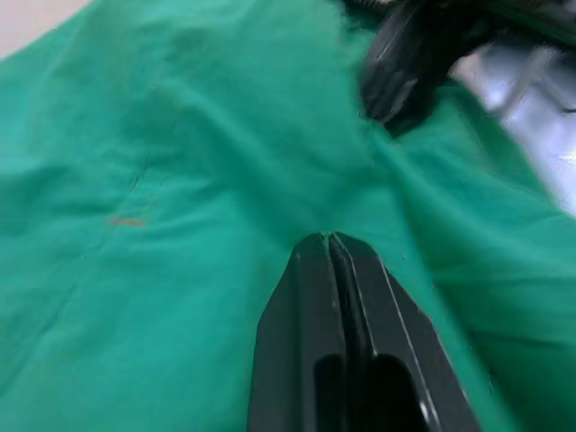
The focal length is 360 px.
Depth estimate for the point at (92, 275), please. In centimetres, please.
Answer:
roughly 8.6 cm
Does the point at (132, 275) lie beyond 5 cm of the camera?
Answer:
yes
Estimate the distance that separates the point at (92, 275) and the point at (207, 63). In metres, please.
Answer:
roughly 0.073 m
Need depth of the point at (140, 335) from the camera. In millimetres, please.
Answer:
roughly 79 mm
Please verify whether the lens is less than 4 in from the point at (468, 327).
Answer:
yes
